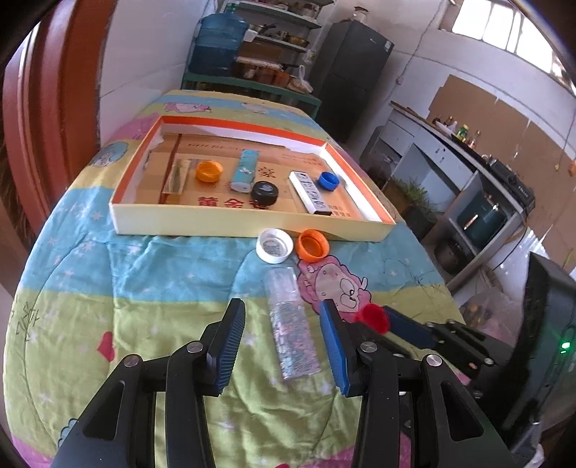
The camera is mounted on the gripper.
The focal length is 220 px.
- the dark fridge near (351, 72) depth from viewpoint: 168.0 cm
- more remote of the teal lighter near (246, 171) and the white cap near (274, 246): the teal lighter
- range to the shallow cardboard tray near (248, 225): 18.8 cm
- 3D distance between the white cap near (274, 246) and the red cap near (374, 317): 10.5 cm
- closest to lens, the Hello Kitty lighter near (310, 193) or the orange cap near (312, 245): the orange cap
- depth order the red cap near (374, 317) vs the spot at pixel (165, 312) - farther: the red cap near (374, 317)
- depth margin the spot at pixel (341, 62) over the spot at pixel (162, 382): 152.1 cm
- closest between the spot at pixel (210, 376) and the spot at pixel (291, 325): the spot at pixel (210, 376)
